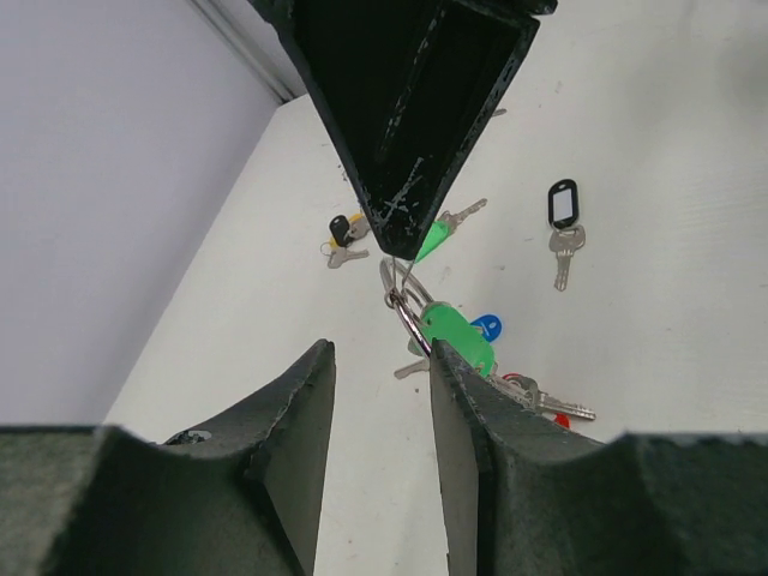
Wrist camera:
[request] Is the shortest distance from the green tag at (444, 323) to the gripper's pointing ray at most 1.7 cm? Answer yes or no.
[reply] no
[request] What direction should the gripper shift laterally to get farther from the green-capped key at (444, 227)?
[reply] left
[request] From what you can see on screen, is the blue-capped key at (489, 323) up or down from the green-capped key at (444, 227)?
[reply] down
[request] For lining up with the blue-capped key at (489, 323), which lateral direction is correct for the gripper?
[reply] right
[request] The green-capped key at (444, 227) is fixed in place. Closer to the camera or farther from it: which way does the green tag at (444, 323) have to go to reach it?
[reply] farther
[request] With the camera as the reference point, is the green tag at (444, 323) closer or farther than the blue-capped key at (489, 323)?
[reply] closer
